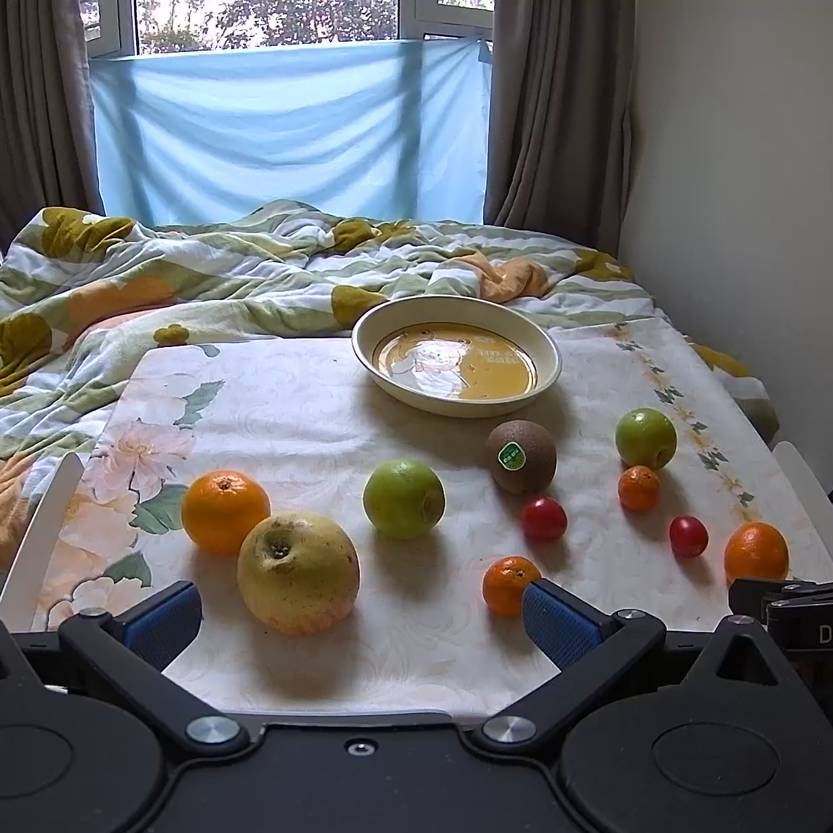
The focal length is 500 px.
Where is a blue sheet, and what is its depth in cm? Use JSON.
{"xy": [347, 129], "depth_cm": 131.7}
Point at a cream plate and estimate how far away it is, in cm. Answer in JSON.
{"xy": [441, 311], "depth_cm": 52.0}
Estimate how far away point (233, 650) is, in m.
0.273
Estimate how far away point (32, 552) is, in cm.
28.3
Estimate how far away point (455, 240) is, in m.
1.122
